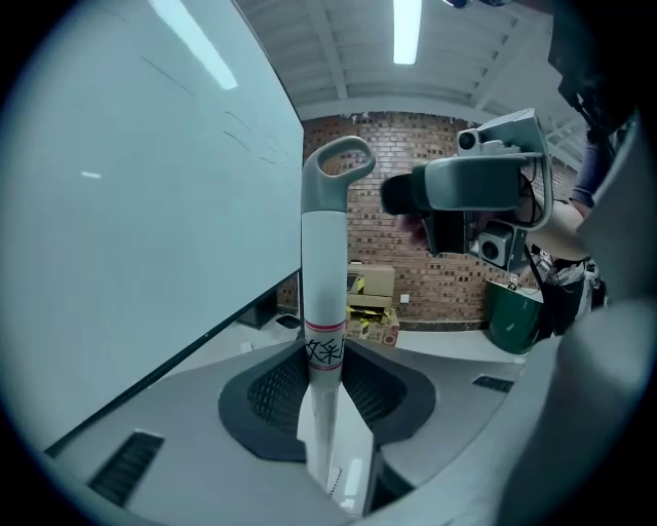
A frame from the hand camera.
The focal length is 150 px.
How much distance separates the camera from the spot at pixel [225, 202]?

323mm.

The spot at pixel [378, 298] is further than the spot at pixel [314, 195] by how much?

1167mm.

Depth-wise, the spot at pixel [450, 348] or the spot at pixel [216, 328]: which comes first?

The spot at pixel [216, 328].

